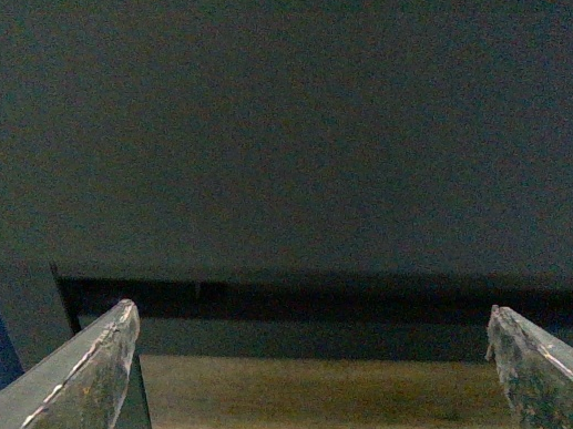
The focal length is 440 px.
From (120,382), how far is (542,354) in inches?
3.27

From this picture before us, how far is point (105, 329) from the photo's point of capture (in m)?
0.084

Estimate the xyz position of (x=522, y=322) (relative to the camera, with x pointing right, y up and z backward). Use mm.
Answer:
(49, -22, -92)

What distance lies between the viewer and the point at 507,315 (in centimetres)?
9.6

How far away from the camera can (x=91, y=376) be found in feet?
0.253

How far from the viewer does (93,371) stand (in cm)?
7.7

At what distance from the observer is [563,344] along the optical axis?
85 mm

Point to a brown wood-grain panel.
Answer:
(328,420)

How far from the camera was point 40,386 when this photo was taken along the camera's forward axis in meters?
0.069

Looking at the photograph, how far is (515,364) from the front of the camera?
0.299 feet

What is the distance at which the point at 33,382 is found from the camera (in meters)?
0.069

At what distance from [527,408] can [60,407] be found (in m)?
0.086

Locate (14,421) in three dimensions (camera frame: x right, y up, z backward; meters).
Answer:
(-0.040, -0.030, -0.062)
